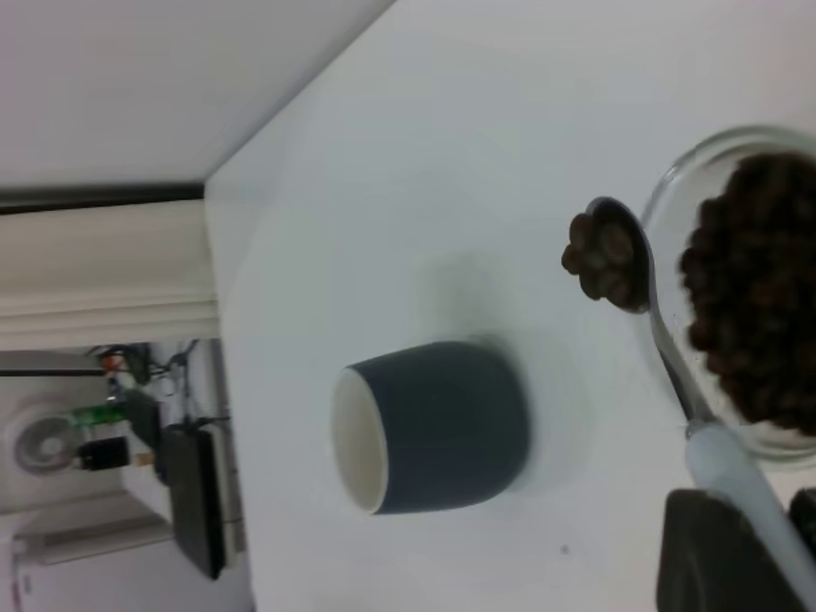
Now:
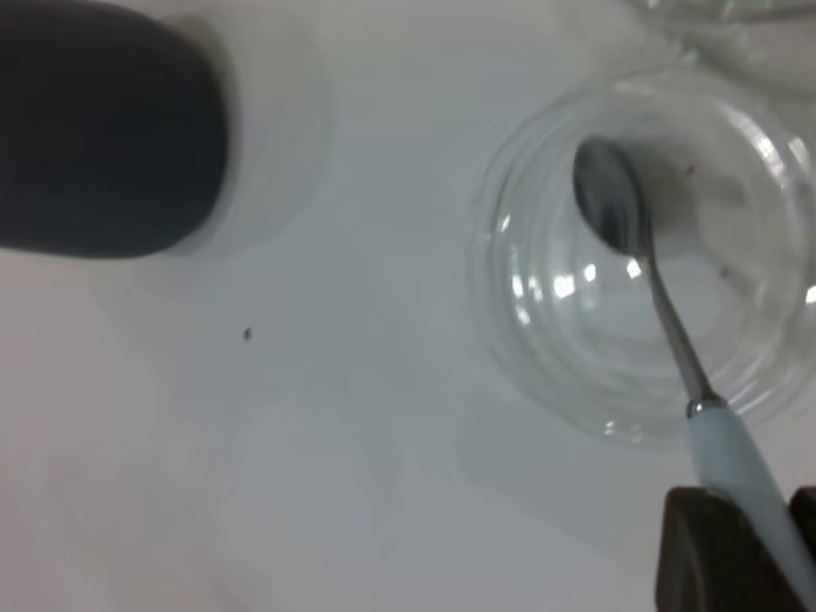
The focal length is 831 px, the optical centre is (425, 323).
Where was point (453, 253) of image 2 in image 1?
hidden
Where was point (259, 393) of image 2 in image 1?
[580, 593]
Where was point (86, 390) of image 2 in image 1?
[460, 587]
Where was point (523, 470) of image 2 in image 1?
out of view
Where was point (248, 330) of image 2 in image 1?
[564, 548]
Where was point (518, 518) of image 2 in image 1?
out of view
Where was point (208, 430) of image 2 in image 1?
out of view
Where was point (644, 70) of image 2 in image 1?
hidden
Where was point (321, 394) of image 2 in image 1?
[622, 595]
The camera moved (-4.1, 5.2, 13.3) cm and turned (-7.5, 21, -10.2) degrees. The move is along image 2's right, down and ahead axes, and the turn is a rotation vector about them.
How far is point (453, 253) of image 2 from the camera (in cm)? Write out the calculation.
In image 1: hidden, so can't triangulate
Estimated depth ≈ 23.6 cm
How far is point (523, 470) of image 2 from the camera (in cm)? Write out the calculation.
In image 1: out of view, so can't triangulate
Estimated depth ≈ 22.4 cm
